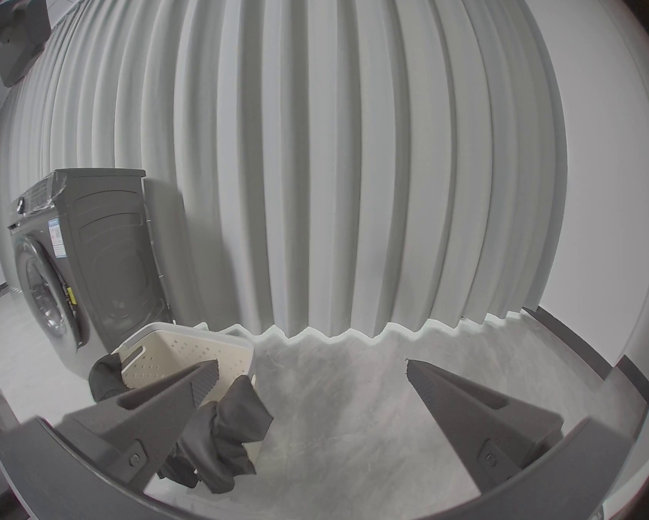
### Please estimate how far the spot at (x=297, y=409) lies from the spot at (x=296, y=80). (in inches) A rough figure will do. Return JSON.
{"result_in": 48}

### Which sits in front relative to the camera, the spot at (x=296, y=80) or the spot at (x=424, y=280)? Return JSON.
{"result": "spot at (x=296, y=80)"}

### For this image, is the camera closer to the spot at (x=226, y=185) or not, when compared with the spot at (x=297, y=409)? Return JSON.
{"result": false}

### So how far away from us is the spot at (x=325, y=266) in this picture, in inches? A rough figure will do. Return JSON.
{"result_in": 34}

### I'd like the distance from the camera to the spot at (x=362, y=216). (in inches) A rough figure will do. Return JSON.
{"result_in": 33}

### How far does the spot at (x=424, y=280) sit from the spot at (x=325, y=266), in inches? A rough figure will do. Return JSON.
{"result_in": 19}

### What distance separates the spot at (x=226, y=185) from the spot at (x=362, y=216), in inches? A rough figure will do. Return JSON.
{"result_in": 23}

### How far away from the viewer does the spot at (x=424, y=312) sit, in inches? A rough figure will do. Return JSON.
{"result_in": 37}

